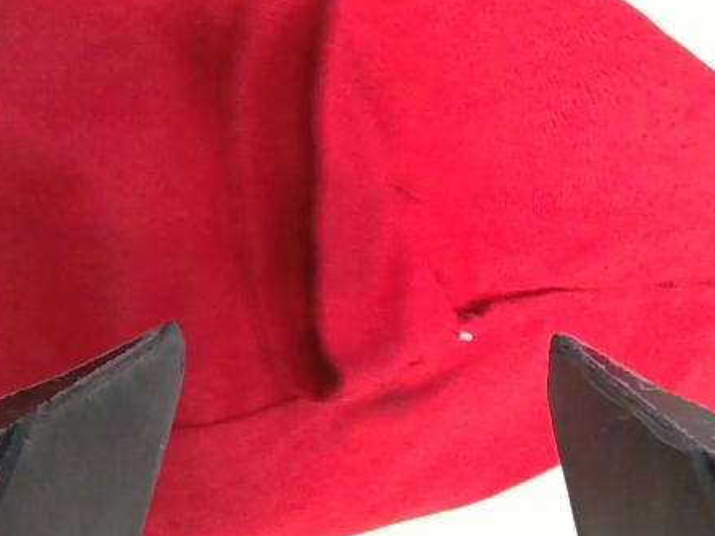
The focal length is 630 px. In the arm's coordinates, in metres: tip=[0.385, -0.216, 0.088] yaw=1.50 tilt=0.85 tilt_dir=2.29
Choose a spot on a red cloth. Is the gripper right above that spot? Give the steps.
Red cloth: pixel (317, 121)
Going straight down, the gripper lands at: (235, 272)
Gap right in the picture ~ 0.027 m
Gap up in the picture ~ 0.046 m
Picture right, in the arm's axes = (cos(yaw), sin(yaw)) = (cos(1.50), sin(1.50)) = (0.071, 0.997)
Picture up, in the arm's axes = (-sin(yaw), cos(yaw)) = (-0.997, 0.071)
Move = gap right * picture right + gap up * picture up = 0.027 * (0.071, 0.997) + 0.046 * (-0.997, 0.071) = (-0.044, 0.030) m
New position = tip + move = (0.385, -0.216) + (-0.044, 0.030) = (0.341, -0.186) m
Length of the move = sqrt((-0.044)**2 + 0.030**2) = 0.053 m
Lined up (within 0.02 m)? 0.053 >= 0.02, so no
